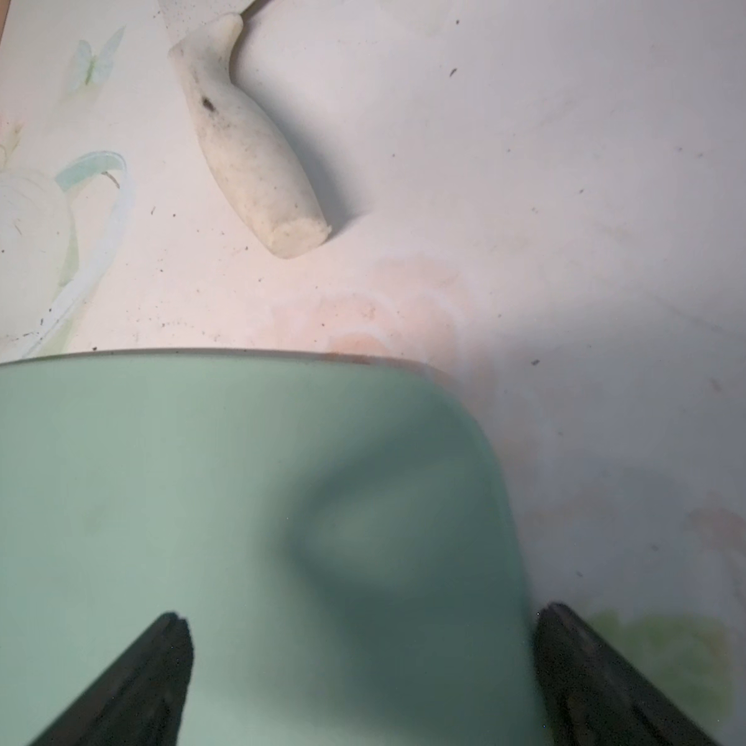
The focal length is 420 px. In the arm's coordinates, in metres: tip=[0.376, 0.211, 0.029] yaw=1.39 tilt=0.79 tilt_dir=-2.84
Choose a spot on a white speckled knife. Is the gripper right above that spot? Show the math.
White speckled knife: at (252, 159)
Going straight down, the gripper lands at: (371, 601)
Error right in the picture ≈ -0.030 m
Error up in the picture ≈ 0.119 m
Picture right, in the arm's axes = (cos(yaw), sin(yaw)) = (cos(1.39), sin(1.39)) = (0.180, 0.984)
Picture up, in the arm's axes = (-sin(yaw), cos(yaw)) = (-0.984, 0.180)
Move = error right · picture right + error up · picture up = -0.030 · (0.180, 0.984) + 0.119 · (-0.984, 0.180) = (-0.122, -0.008) m
Target = tip + move = (0.376, 0.211) + (-0.122, -0.008) = (0.254, 0.203) m
Length of the move = √((-0.122)² + (-0.008)²) = 0.122 m
Lined up (within 0.02 m)? 0.122 ≥ 0.02, so no
